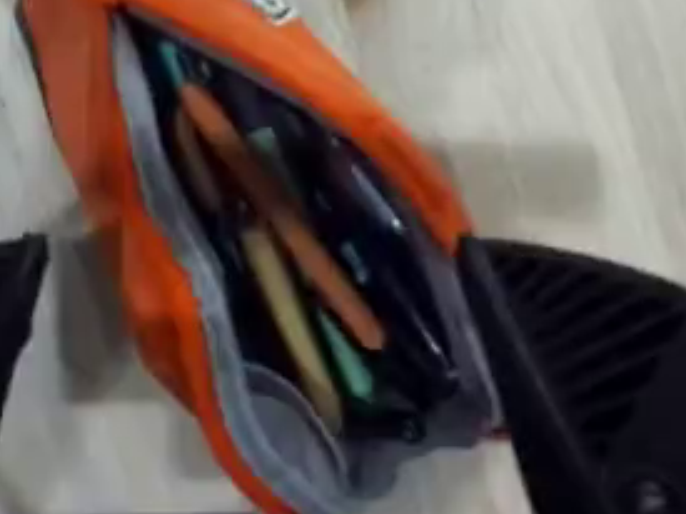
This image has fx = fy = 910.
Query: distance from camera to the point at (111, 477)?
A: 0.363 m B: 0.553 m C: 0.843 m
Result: A
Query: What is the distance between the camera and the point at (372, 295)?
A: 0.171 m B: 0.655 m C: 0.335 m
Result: C
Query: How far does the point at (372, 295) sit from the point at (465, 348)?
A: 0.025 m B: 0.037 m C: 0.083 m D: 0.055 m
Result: B
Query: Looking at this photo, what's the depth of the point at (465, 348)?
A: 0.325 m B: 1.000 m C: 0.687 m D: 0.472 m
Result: A
